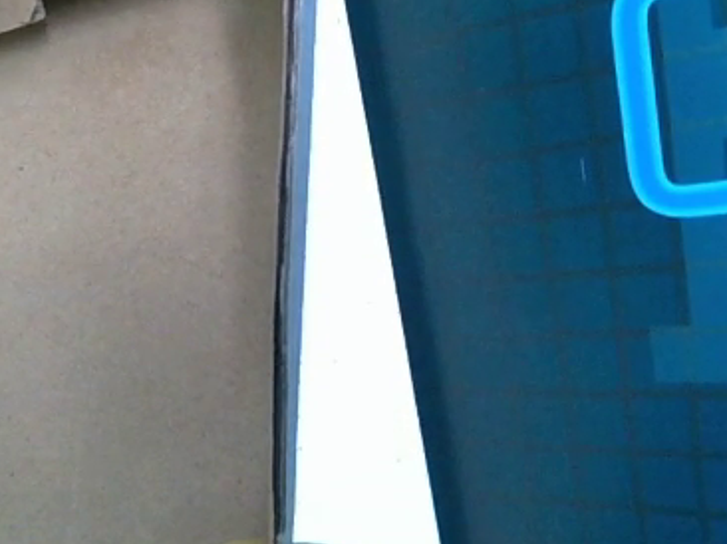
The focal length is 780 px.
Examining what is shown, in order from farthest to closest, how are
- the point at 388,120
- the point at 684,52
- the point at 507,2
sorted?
the point at 388,120 → the point at 507,2 → the point at 684,52

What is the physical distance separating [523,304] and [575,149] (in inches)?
3.88

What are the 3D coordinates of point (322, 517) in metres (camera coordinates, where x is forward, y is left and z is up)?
(0.413, 0.022, -0.131)

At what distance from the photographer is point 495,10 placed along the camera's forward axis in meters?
0.458

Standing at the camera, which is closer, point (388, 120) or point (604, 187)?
point (604, 187)

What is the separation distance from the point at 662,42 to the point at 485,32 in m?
0.094

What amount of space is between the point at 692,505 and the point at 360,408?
205mm

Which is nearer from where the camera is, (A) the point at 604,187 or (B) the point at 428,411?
(A) the point at 604,187

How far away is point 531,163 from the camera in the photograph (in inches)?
18.53

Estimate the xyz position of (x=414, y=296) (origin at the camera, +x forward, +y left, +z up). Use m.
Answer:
(0.525, -0.032, -0.017)

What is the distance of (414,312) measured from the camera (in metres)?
0.528

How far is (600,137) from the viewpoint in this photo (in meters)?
0.451

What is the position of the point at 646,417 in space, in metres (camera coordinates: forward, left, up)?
(0.478, -0.166, -0.087)

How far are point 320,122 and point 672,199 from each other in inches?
7.68

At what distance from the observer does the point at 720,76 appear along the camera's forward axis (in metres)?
0.419

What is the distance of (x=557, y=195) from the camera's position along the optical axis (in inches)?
18.46

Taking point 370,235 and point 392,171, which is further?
point 392,171

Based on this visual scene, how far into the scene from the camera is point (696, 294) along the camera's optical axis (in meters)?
0.450

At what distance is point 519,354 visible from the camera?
0.504 meters

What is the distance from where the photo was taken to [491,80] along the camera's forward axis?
469 millimetres

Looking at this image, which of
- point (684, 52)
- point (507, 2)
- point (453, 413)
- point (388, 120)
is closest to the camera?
point (684, 52)

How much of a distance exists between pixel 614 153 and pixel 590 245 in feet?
0.175

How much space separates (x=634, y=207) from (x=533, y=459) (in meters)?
0.175
